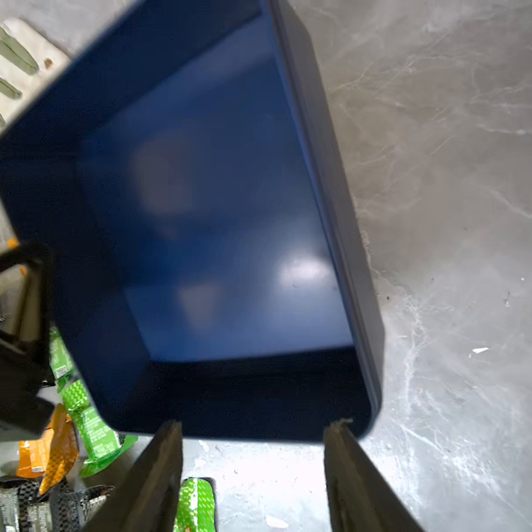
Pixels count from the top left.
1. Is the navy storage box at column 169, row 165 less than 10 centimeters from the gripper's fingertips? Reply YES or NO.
NO
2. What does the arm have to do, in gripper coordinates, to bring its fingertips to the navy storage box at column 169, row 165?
5.8 centimeters left, 5.1 centimeters up, 17.1 centimeters forward
